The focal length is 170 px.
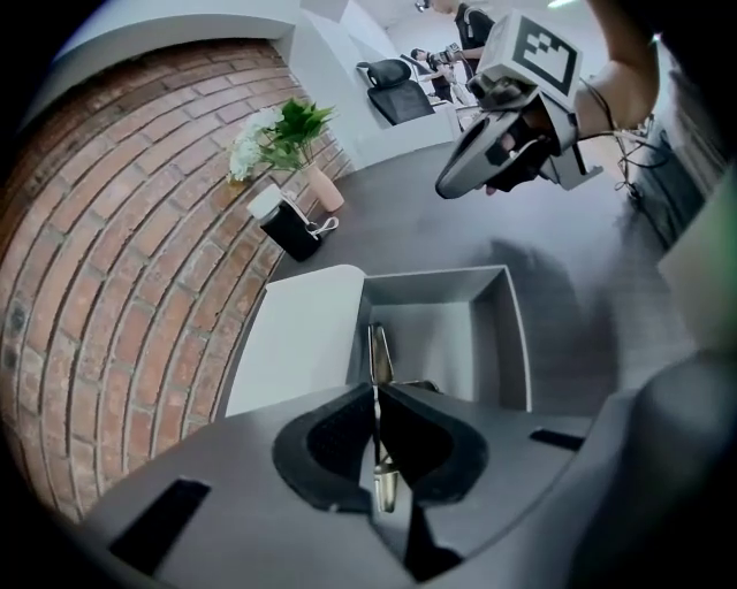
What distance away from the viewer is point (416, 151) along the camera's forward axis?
0.457 meters

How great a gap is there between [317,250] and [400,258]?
0.665 feet

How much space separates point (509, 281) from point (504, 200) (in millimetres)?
207

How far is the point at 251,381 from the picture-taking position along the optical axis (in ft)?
0.487

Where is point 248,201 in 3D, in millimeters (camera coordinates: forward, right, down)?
(346, -302, -233)

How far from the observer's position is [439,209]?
26.5cm

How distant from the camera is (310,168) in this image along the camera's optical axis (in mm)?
349

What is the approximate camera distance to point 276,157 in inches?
10.83

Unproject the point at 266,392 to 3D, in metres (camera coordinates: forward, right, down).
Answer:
(0.134, -0.096, 0.090)

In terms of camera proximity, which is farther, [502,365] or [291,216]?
[291,216]

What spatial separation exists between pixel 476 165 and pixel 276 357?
0.840 feet

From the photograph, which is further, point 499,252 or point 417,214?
point 417,214

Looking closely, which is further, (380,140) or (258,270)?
(380,140)

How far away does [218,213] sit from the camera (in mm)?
287

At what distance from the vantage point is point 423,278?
15.0 centimetres

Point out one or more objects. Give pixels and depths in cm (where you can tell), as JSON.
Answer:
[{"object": "open grey container", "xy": [515, 346], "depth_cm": 9.8}, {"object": "white lid", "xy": [294, 346]}]

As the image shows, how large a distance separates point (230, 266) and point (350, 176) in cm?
48.9

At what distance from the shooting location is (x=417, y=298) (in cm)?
18.2
